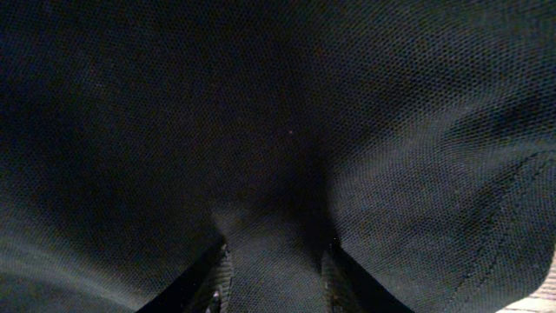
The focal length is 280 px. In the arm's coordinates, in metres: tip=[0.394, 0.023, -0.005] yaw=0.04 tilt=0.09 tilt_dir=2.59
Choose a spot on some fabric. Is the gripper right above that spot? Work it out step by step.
Fabric: at (276, 125)
Going straight down, the gripper lands at: (275, 253)
Offset right in the picture ~ 0.000 m
Offset up in the picture ~ 0.046 m
Picture right, in the arm's axes = (cos(yaw), sin(yaw)) = (cos(0.04), sin(0.04)) = (0.999, 0.040)
Picture up, in the arm's axes = (-sin(yaw), cos(yaw)) = (-0.040, 0.999)
Move = offset right * picture right + offset up * picture up = 0.000 * (0.999, 0.040) + 0.046 * (-0.040, 0.999) = (-0.002, 0.046) m
Target = tip + move = (0.394, 0.023) + (-0.002, 0.046) = (0.392, 0.069) m
Distance to move = sqrt((-0.002)**2 + 0.046**2) = 0.046 m
Lined up (within 0.02 m)? 0.046 >= 0.02, so no
